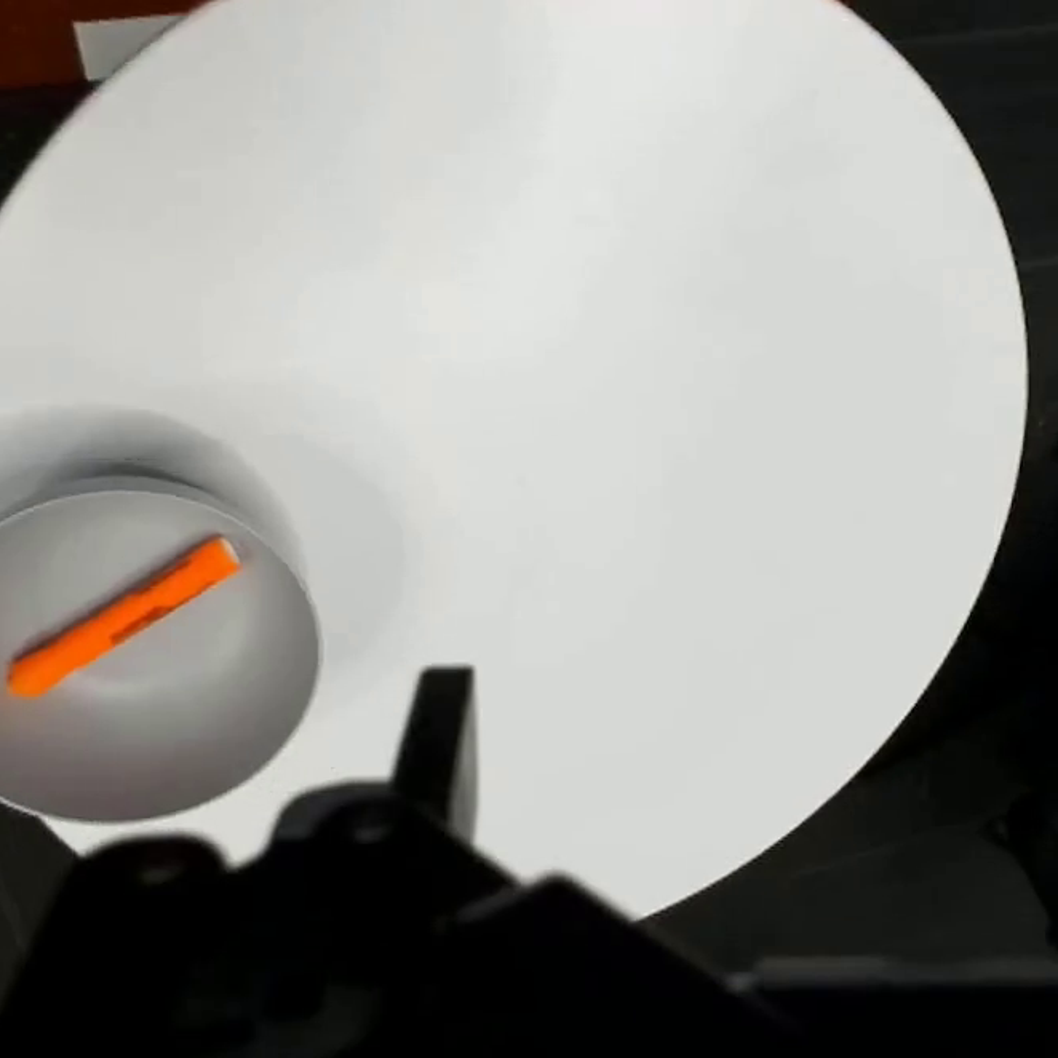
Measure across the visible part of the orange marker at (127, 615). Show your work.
True span ≈ 12.1 cm
Edge pixels: (8, 689), (232, 550)
Span in the image = sqrt((232 - 8)^2 + (689 - 550)^2) = 264 px
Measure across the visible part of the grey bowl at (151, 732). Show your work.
True span ≈ 15.7 cm
Edge pixels: (49, 499), (175, 812)
Span in the image = sqrt((175 - 49)^2 + (812 - 499)^2) = 337 px
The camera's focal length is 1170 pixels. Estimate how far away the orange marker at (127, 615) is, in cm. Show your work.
Depth = focal length * true span / span in the image = 1170 * 12.1 / 264 = 53.6 cm
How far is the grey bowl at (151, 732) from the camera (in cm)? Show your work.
Depth = focal length * true span / span in the image = 1170 * 15.7 / 337 = 54.5 cm
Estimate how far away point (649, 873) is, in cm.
78.2
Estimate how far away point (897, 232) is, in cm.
61.4
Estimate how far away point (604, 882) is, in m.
0.771
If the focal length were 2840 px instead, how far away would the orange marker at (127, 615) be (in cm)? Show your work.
Depth = focal length * true span / span in the image = 2840 * 12.1 / 264 = 130.2 cm
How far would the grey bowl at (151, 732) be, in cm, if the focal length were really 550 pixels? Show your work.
Depth = focal length * true span / span in the image = 550 * 15.7 / 337 = 25.6 cm
